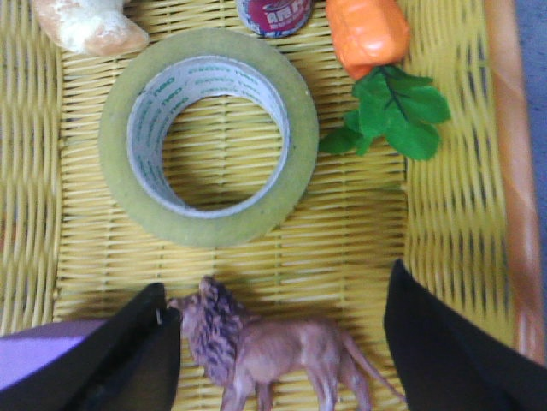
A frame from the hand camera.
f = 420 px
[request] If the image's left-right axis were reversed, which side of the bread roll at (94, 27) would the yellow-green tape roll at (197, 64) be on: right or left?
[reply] Left
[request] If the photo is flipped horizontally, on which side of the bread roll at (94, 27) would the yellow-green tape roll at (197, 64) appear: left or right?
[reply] Left
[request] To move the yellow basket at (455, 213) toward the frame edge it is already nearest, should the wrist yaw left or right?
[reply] Left
